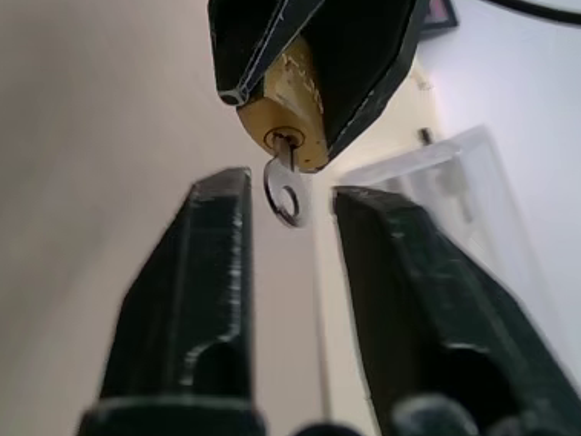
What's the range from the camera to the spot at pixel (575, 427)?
~5.8 cm.
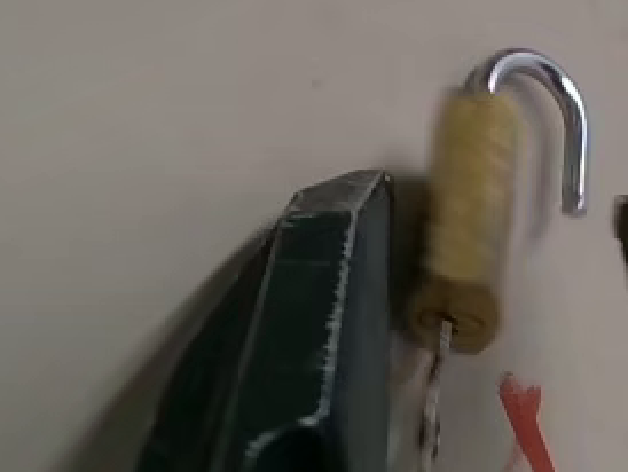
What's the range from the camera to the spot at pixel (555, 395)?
~12.3 cm.
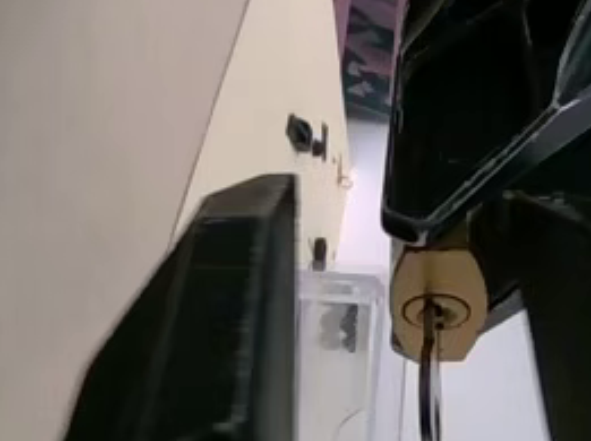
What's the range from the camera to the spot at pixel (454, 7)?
~10.2 cm.
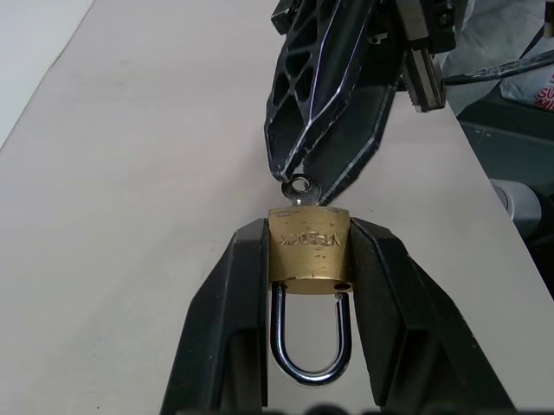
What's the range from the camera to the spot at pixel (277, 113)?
~10.1 cm.
